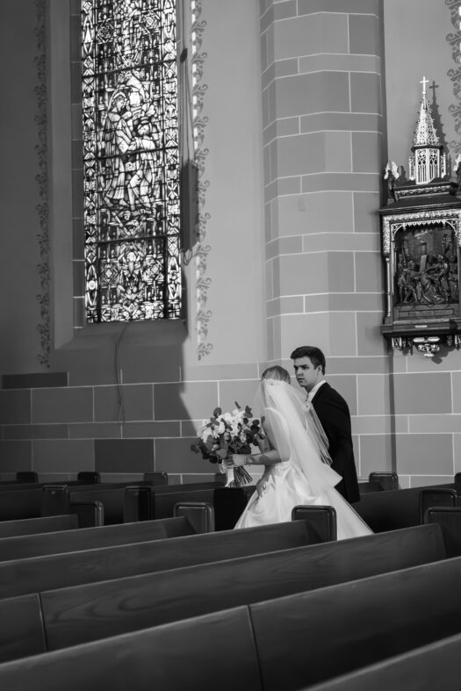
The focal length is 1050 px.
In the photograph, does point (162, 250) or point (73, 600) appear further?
point (162, 250)

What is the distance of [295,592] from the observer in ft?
11.3

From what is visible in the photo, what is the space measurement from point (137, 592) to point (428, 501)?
2.26 meters

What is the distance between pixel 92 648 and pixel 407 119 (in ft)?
24.4

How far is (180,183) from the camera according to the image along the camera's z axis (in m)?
10.1

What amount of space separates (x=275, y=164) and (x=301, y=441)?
4.08 metres

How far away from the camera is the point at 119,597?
289 cm

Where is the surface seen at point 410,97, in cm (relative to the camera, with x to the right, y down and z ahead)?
(154, -212, 894)

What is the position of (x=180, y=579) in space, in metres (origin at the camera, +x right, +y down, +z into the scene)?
(-0.14, 0.67, 3.07)

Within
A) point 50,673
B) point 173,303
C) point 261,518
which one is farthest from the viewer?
point 173,303

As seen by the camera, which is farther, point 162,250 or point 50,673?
point 162,250

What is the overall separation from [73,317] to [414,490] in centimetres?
558

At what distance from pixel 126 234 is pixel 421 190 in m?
3.39

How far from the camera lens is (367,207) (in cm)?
891

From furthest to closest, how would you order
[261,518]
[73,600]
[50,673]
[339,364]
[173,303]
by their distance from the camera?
[173,303] → [339,364] → [261,518] → [73,600] → [50,673]

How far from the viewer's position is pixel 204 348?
969 cm

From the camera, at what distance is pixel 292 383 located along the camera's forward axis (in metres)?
8.85

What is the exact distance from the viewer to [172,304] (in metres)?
10.4

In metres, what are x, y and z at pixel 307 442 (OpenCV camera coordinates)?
(0.41, 0.52, 5.63)

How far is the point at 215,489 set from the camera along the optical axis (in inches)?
240

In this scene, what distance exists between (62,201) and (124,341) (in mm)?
1667

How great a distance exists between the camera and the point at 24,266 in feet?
35.8

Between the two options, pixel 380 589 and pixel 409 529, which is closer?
pixel 380 589
